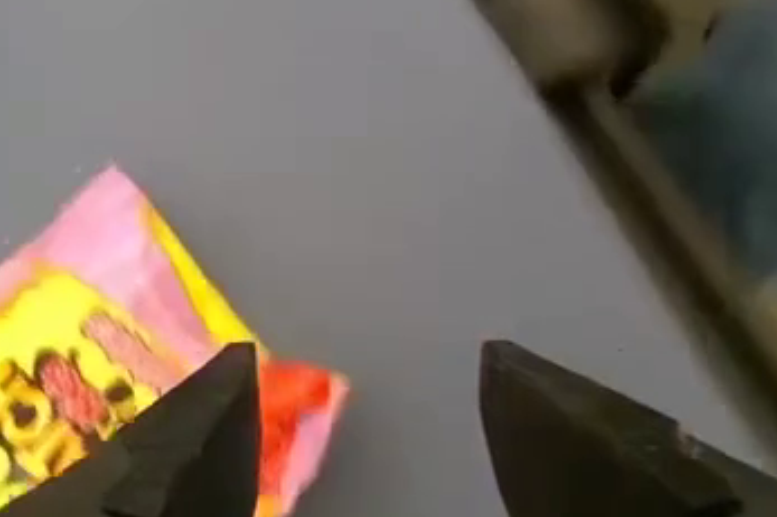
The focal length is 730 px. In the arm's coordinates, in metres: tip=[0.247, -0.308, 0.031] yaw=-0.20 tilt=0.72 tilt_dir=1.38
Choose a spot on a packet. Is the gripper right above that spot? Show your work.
Packet: pixel (39, 408)
Where the gripper would land: (354, 420)
Error right in the picture: about -0.055 m
Error up in the picture: about -0.001 m
Picture right, in the arm's axes = (cos(yaw), sin(yaw)) = (cos(-0.20), sin(-0.20)) = (0.980, -0.199)
Picture up, in the arm's axes = (-sin(yaw), cos(yaw)) = (0.199, 0.980)
Move = error right * picture right + error up * picture up = -0.055 * (0.980, -0.199) + (-0.001) * (0.199, 0.980) = (-0.054, 0.010) m
New position = tip + move = (0.247, -0.308) + (-0.054, 0.010) = (0.193, -0.298) m
Distance to move = sqrt((-0.054)^2 + 0.010^2) = 0.055 m
Lined up (within 0.02 m)? 0.055 >= 0.02, so no
